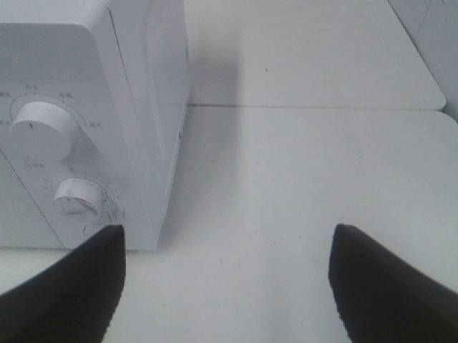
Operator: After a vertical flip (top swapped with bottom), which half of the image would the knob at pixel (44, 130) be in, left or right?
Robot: Left.
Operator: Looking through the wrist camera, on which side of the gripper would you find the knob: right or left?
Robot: Left.
